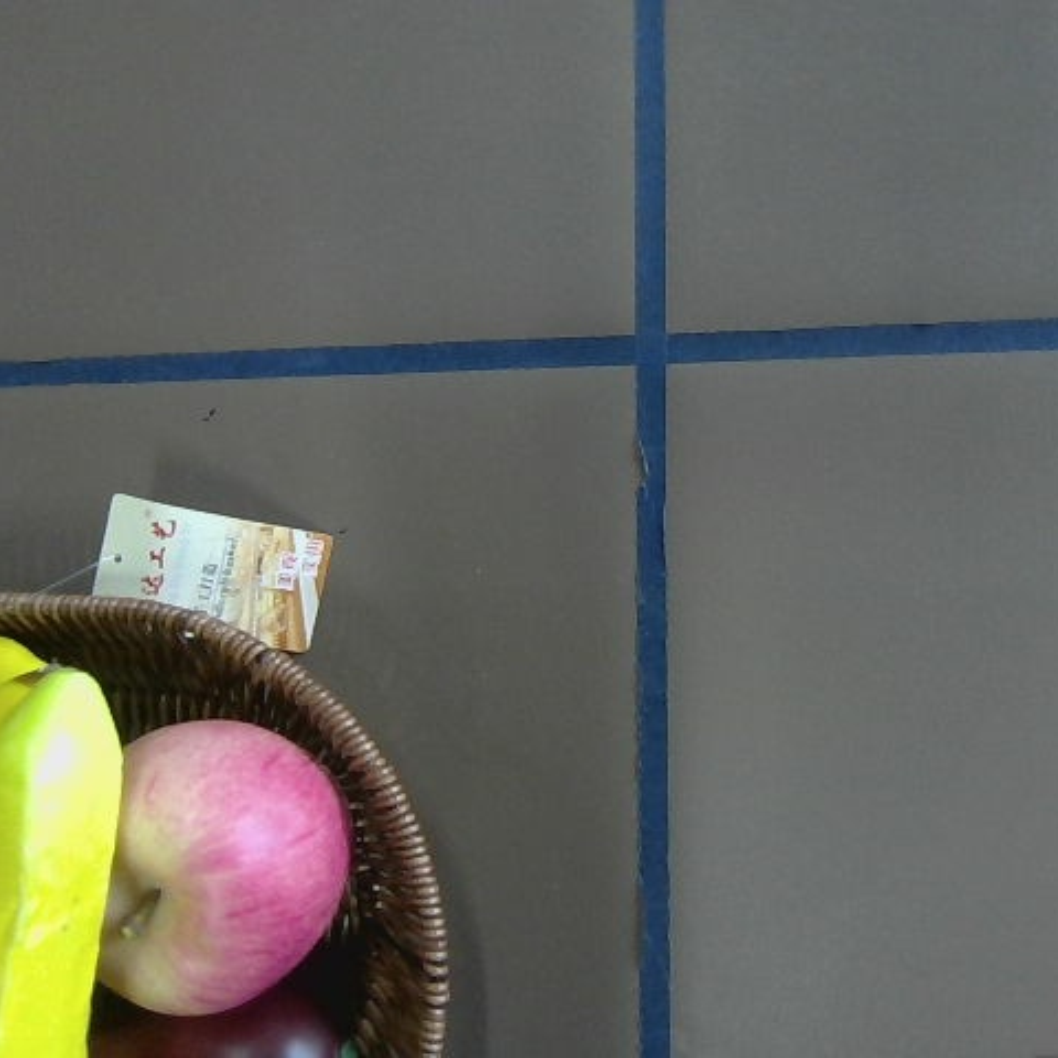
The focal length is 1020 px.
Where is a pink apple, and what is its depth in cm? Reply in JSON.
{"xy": [228, 882], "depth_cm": 27.5}
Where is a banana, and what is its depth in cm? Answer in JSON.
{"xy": [3, 986], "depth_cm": 24.3}
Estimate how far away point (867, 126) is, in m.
0.331
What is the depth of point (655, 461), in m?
0.341
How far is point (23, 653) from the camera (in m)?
0.328
